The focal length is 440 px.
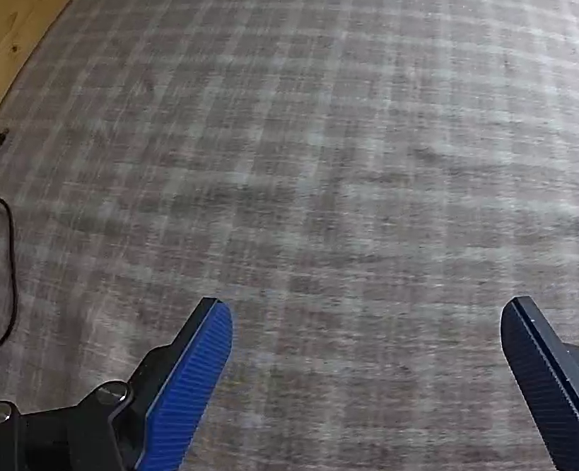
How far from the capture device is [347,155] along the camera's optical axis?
28.8 centimetres

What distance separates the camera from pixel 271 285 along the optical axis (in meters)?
0.259

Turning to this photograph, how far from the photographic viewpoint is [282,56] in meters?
0.333

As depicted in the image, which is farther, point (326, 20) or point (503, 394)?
point (326, 20)

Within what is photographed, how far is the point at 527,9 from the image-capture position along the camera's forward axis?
0.333 meters

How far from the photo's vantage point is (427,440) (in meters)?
0.212

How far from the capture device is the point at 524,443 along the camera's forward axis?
0.201 meters

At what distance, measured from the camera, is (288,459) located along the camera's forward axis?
0.715 feet

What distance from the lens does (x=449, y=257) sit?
0.824ft

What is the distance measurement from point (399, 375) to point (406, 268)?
0.212 ft

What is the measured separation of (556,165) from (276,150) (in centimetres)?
20.3

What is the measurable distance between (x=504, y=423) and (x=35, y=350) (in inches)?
11.82

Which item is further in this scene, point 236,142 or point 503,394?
point 236,142

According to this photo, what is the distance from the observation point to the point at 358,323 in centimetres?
24.4

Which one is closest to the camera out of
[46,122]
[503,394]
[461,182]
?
[503,394]

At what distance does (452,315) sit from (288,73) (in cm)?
21.6

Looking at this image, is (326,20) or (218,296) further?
(326,20)

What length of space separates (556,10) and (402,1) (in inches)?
6.44

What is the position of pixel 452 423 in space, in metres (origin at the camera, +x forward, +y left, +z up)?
(0.213, -0.085, -0.108)

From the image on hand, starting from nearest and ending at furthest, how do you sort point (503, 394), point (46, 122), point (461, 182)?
point (503, 394) → point (461, 182) → point (46, 122)

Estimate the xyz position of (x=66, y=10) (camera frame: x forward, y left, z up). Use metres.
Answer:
(0.412, 0.275, 0.246)

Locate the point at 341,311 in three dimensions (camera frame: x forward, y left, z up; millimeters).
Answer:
(248, -29, -44)

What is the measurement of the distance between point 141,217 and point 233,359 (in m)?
0.116
